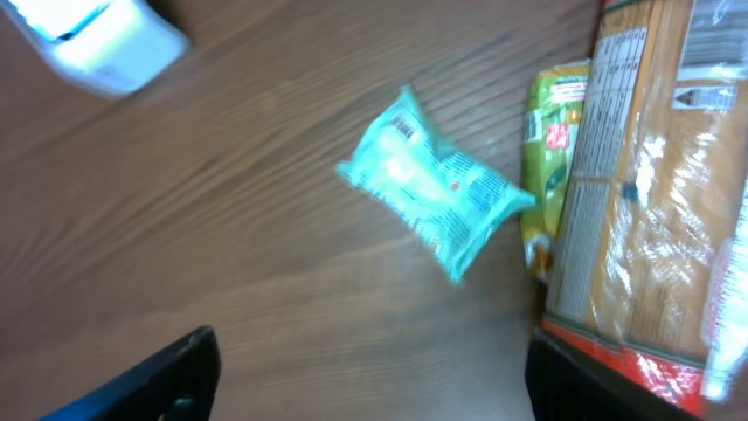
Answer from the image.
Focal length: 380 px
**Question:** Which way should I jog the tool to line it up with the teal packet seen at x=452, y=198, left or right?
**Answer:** right

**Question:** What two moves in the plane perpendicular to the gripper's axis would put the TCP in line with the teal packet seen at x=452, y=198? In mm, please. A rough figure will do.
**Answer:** right 55 / down 29

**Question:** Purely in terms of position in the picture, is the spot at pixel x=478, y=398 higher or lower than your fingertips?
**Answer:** lower

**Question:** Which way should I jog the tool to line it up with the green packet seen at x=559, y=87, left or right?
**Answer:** right

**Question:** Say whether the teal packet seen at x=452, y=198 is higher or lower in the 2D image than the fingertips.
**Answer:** higher

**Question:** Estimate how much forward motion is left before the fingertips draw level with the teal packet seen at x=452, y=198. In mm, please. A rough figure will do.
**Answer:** 166

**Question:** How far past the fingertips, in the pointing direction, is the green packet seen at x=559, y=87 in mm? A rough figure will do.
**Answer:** 168

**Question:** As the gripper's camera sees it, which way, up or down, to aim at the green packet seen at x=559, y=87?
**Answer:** up

